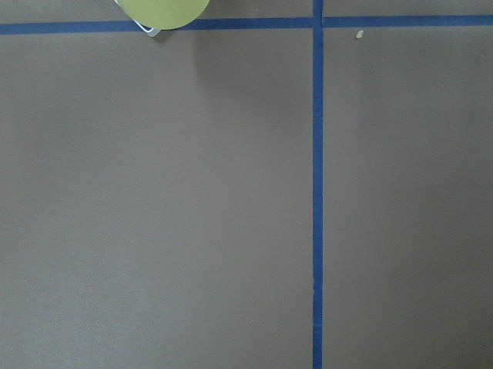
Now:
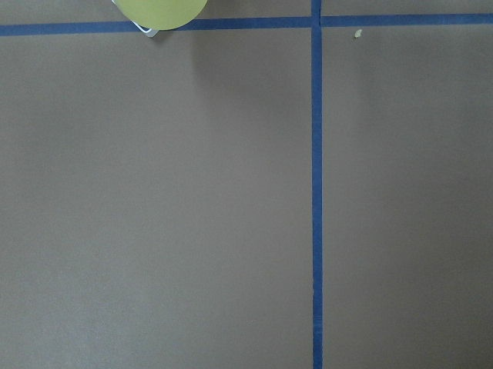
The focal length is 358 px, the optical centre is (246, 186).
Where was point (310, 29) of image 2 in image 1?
[311, 30]
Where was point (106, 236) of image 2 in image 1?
[107, 235]
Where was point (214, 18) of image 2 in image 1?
[216, 17]
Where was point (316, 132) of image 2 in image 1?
[317, 132]
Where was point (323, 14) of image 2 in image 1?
[324, 15]
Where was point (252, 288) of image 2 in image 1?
[252, 288]
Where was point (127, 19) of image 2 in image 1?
[129, 18]
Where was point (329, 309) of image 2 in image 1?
[329, 309]
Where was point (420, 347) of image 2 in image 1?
[419, 347]
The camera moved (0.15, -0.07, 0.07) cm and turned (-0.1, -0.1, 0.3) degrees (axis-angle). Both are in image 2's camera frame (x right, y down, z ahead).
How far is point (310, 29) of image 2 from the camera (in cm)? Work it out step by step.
Same point in image 1: (311, 30)
Lens distortion: small
With the camera's turn undone = (311, 30) rotated by (0.1, 0.1, -0.3) degrees = (311, 29)
Disparity in x = 311 − 310 = 1 px, too small to triangulate
Depth ≈ 33.8 cm
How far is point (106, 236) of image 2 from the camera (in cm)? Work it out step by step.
Same point in image 1: (107, 235)
Lens distortion: small
With the camera's turn undone = (107, 235) rotated by (0.1, 0.1, -0.3) degrees = (108, 235)
Disparity in x = 108 − 106 = 2 px, too small to triangulate
Depth ≈ 36.0 cm
